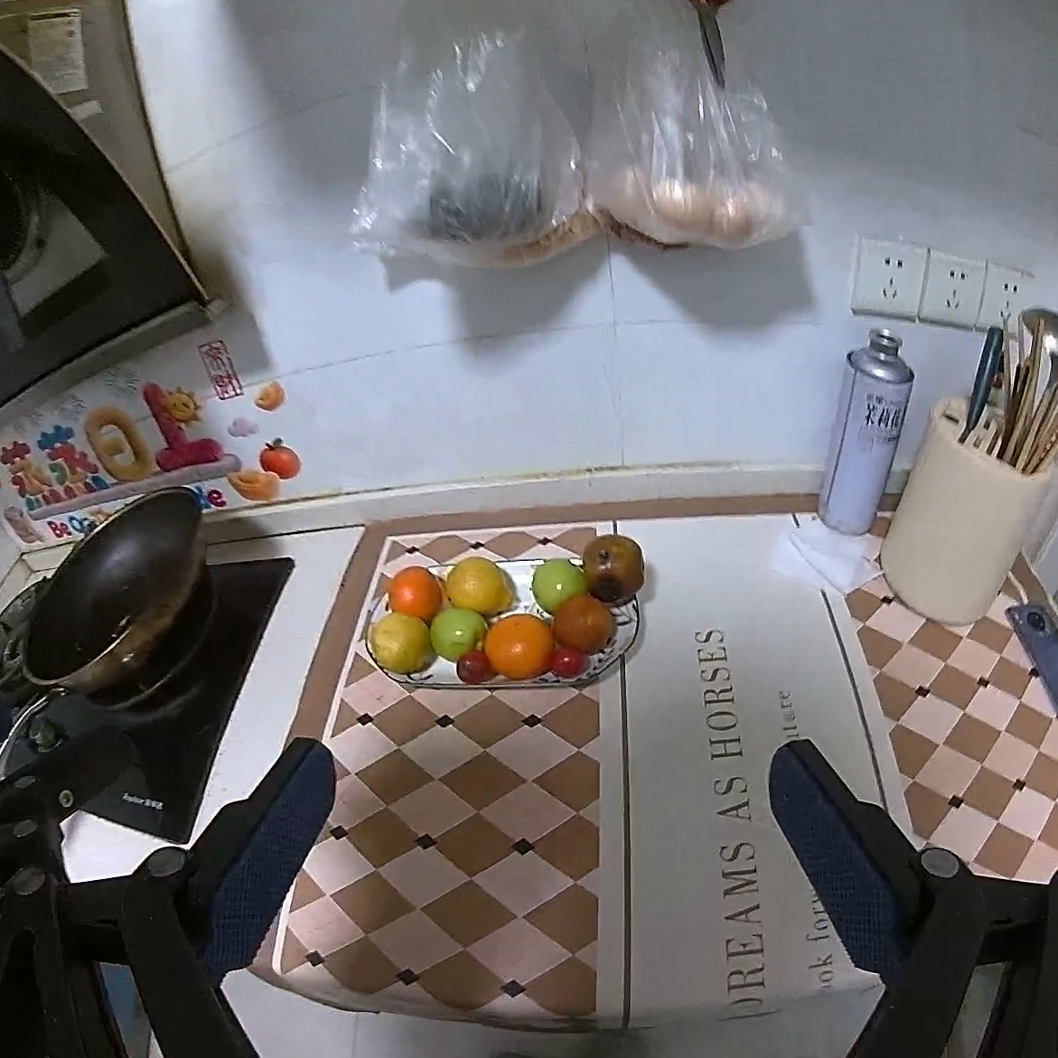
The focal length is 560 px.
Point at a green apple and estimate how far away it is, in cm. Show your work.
Pixel: (561, 579)
Edge pixels: (533, 597), (580, 567)
Size in the image = sqrt((580 - 533)^2 + (597 - 567)^2) = 56 px
Physical size: about 5.4 cm
Depth = focal length * physical size / size in the image = 560 * 5.4 / 56 = 54.0 cm
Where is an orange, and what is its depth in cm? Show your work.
Pixel: (520, 641)
Edge pixels: (484, 647), (554, 647)
Size in the image = 554 - 484 = 70 px
Physical size: about 6.3 cm
Depth = focal length * physical size / size in the image = 560 * 6.3 / 70 = 50.4 cm
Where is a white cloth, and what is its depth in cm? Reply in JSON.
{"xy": [812, 555], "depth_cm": 57.9}
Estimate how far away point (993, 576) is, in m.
0.447
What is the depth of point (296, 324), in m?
0.535
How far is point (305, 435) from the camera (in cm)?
64.9
